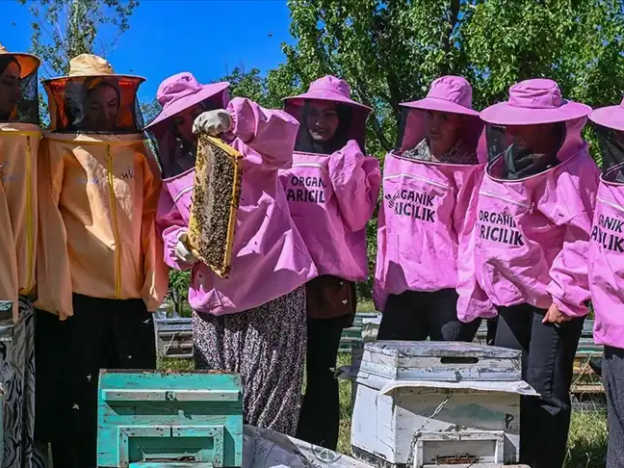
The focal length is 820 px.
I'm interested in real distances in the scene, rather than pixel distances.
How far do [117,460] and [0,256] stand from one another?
95 centimetres

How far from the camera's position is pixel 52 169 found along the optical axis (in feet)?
10.7

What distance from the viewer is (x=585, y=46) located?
879 centimetres

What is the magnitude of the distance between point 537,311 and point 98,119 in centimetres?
198

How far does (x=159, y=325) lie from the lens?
7621 mm

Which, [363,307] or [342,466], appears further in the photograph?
[363,307]

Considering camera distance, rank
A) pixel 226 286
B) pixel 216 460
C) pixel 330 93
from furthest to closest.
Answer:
pixel 330 93, pixel 226 286, pixel 216 460

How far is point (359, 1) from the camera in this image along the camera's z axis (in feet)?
31.9

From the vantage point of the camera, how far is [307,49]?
32.8 feet

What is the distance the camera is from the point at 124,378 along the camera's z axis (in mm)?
2677

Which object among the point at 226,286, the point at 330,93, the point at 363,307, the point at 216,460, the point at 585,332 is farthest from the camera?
the point at 363,307

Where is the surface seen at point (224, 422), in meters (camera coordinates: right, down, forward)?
(-0.29, 0.62, 2.70)

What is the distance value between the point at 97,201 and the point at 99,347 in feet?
1.98

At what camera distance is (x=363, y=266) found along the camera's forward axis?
3.85m

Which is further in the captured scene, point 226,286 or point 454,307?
point 454,307

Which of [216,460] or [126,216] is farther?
[126,216]

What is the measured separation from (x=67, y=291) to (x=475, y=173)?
186 centimetres

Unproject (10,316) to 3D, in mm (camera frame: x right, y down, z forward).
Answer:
(-966, 264, 2596)

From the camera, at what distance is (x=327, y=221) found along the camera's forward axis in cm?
365

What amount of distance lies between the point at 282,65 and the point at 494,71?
11.3ft

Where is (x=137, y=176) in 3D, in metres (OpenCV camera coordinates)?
(-0.72, -0.24, 3.38)

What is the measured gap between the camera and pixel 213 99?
10.7ft

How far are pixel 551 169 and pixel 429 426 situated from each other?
1.16 metres
